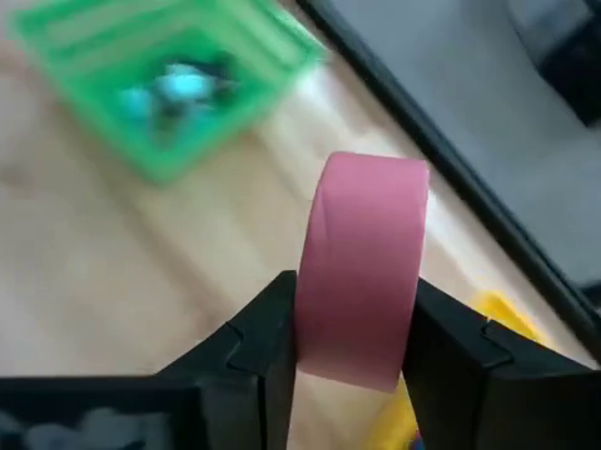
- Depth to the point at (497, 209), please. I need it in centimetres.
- 35.9 cm.
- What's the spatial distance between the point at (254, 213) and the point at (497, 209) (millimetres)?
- 222 mm.
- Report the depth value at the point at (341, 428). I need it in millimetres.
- 241 mm.
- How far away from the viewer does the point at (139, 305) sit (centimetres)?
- 23.1 cm.
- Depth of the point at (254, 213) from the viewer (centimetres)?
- 28.2 cm.
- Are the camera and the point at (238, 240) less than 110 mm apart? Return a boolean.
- False
